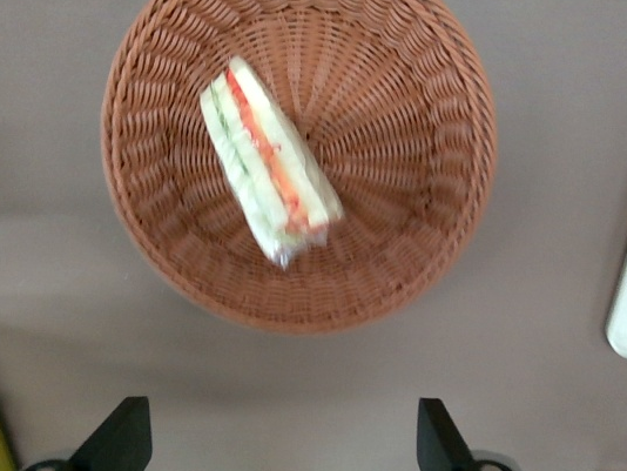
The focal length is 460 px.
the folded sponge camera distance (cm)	No folded sponge in view.
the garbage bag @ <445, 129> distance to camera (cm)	Not in the image.
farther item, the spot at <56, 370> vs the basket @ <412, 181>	spot at <56, 370>
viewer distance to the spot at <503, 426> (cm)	50
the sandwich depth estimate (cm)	30
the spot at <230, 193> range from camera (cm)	39
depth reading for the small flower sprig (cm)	Not in view.
